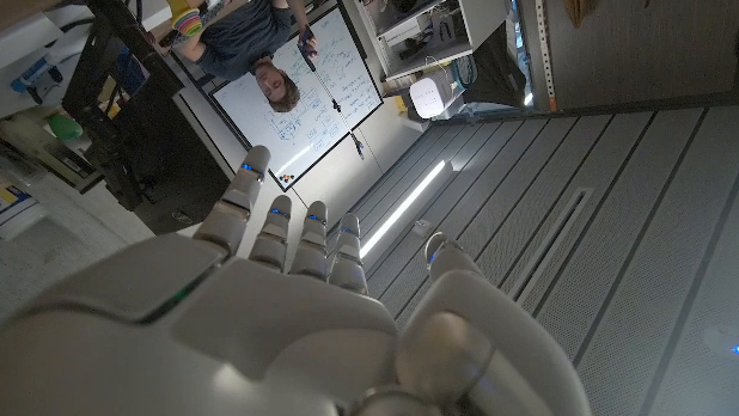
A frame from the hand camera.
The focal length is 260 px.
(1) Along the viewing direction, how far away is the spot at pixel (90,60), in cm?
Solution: approximately 53.7 cm
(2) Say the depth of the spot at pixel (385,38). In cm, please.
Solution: approximately 234.4 cm
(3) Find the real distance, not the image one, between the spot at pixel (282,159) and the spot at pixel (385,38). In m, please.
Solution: approximately 1.332 m
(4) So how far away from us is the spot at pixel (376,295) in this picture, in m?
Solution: approximately 1.810 m
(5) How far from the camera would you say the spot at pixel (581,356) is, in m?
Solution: approximately 1.073 m
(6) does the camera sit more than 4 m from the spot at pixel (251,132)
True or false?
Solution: false
